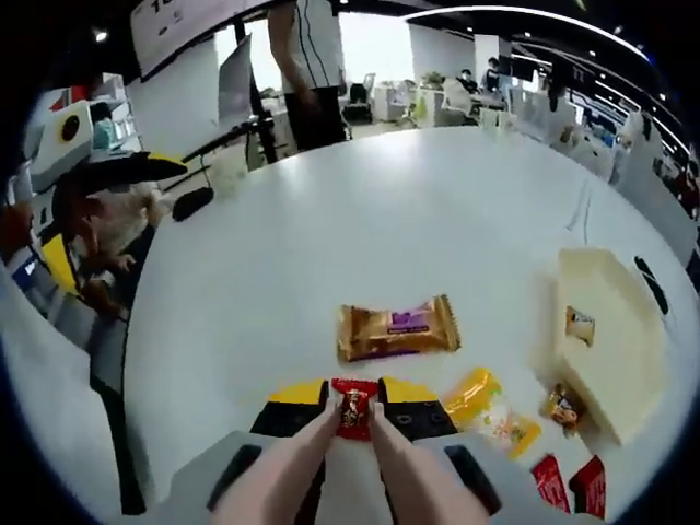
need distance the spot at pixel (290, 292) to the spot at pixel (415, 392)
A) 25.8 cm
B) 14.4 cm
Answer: B
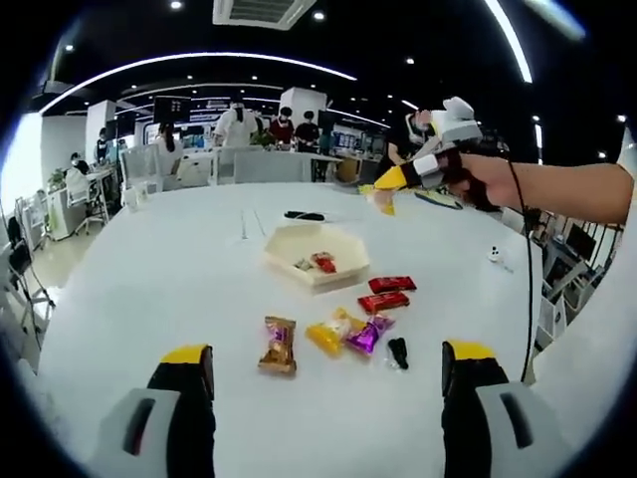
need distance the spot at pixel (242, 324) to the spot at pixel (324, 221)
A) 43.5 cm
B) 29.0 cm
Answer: A
